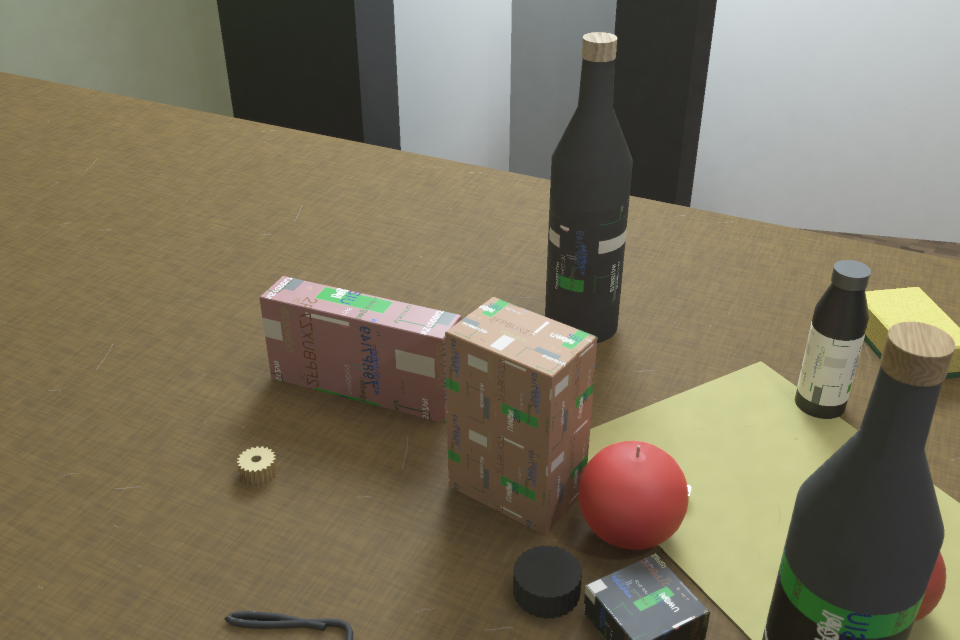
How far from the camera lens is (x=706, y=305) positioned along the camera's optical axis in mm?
1055

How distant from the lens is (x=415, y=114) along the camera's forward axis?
3132 millimetres

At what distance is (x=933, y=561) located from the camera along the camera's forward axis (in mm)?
511

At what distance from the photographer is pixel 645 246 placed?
45.78 inches

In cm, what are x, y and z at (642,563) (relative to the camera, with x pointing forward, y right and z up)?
(71.1, 11.8, -17.6)

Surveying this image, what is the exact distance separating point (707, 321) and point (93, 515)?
24.34 inches

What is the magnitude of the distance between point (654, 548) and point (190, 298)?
0.58 m

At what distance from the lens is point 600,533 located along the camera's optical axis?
73.7 cm

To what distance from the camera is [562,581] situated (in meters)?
0.71

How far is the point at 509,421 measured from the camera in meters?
0.74

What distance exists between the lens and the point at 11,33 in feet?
10.70

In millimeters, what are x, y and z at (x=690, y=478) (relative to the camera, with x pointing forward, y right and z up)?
(825, 177, -133)

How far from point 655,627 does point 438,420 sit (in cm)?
29.9

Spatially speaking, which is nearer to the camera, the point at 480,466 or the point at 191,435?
the point at 480,466

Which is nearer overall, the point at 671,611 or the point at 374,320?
the point at 671,611

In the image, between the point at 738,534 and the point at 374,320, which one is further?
the point at 374,320

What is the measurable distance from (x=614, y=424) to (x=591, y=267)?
6.17 inches
